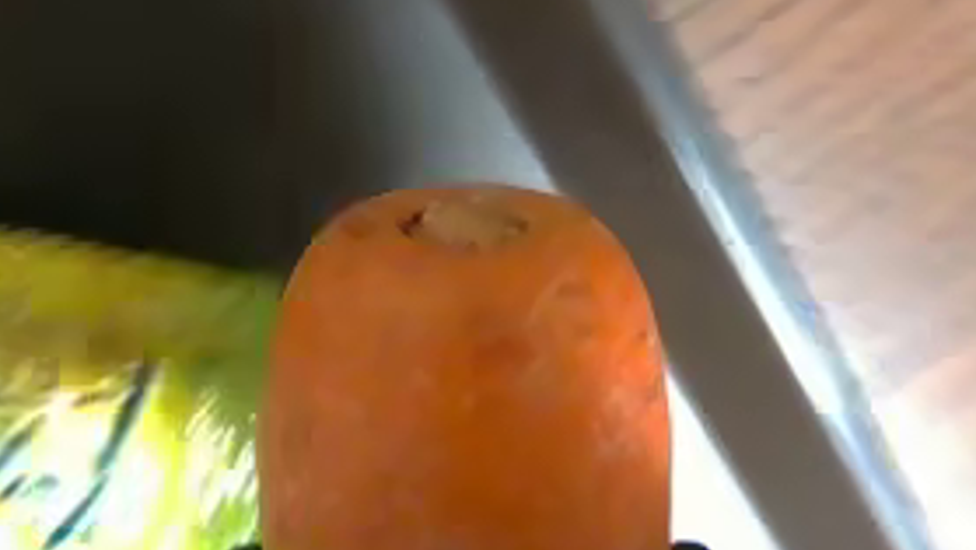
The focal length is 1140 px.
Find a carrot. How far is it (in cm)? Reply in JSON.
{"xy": [467, 373], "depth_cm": 7.3}
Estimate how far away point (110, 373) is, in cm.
10.8
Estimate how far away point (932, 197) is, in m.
0.136
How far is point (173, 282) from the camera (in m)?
0.109
